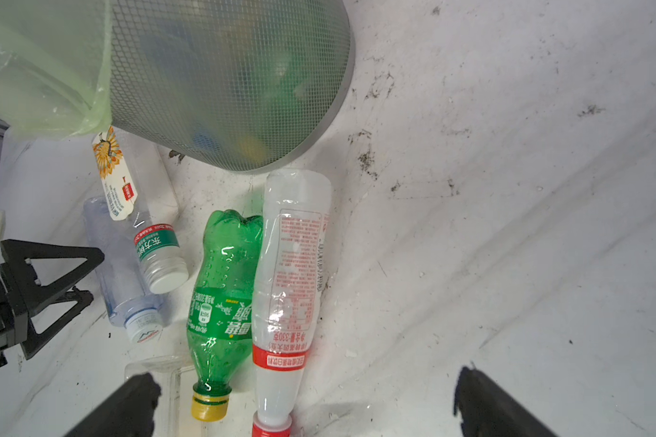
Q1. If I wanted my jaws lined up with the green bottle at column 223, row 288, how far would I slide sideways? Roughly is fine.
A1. left by 3 inches

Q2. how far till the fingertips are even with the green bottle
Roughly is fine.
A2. 6 inches

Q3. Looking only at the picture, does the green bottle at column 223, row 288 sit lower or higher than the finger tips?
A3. higher

